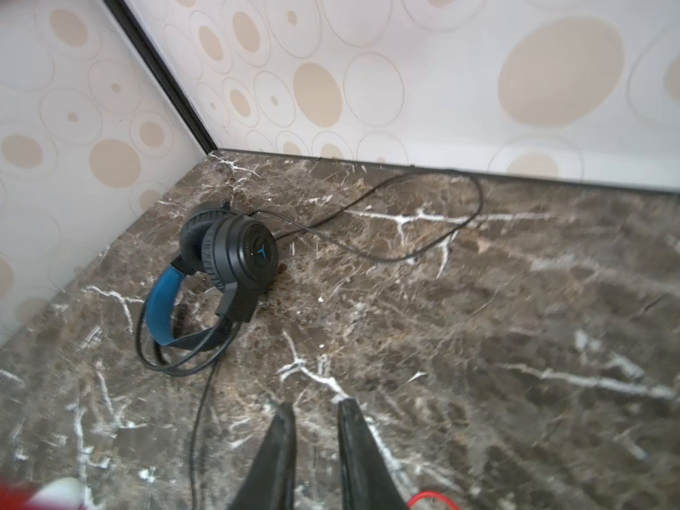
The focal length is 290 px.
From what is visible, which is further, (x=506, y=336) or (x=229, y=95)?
(x=229, y=95)

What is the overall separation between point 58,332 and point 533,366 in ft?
2.31

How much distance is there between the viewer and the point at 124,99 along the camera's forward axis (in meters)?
0.63

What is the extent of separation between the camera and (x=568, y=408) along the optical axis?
0.23 metres

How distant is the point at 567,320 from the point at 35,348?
77.4 centimetres

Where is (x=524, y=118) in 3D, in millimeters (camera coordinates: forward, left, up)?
(363, -222, 155)

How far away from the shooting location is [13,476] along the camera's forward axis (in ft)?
1.07

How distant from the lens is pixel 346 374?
0.953 ft

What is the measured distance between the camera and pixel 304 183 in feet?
1.71

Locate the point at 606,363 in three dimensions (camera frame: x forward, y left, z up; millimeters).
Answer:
(240, -205, -78)

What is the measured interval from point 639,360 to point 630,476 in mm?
79

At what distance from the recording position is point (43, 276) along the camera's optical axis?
58.1cm

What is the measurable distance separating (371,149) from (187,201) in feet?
1.38

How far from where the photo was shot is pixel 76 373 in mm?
403

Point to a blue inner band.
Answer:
(164, 300)

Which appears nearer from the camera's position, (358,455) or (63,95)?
(358,455)

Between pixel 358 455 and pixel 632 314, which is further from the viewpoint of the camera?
pixel 632 314

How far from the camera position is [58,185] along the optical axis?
56.7cm
